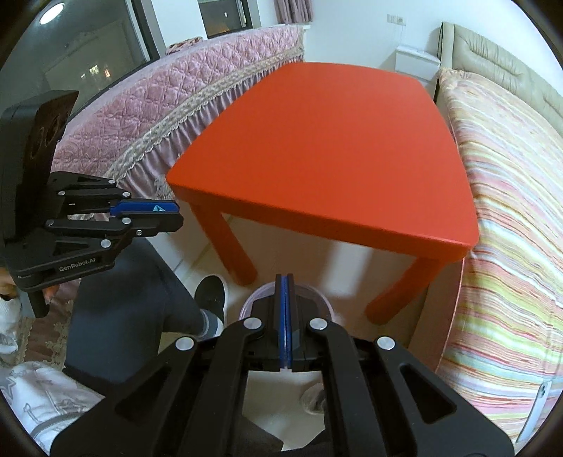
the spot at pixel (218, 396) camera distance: 44 millimeters.
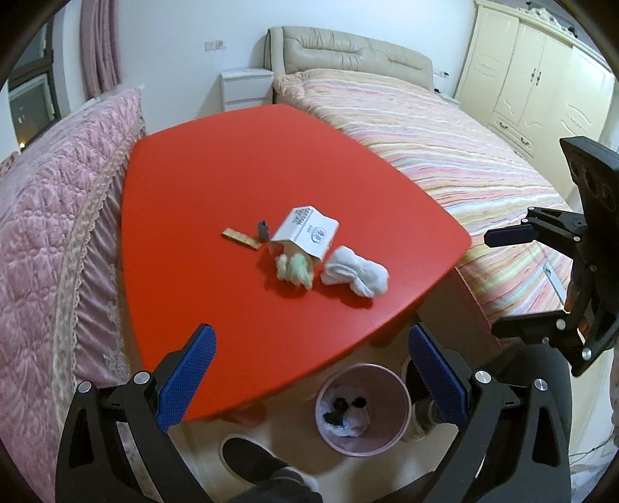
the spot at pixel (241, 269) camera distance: 275 millimeters.
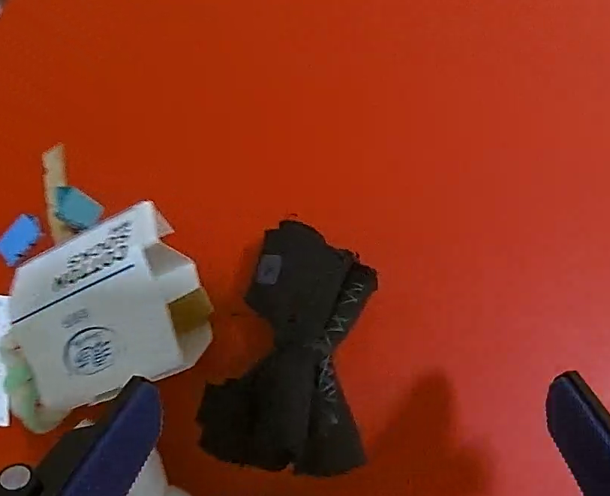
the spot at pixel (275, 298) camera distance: 140 millimeters.
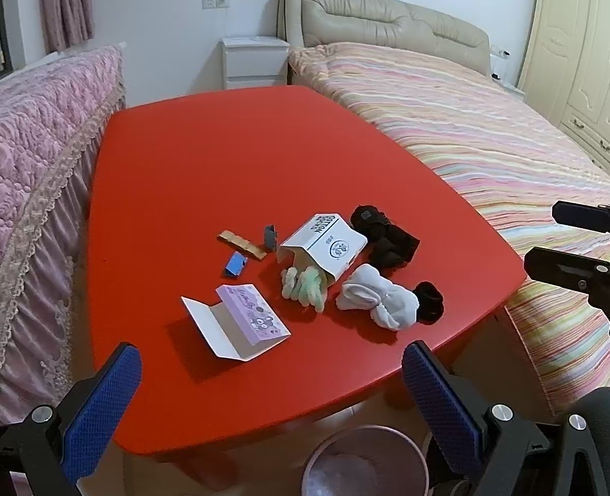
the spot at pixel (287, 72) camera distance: 1572 millimeters.
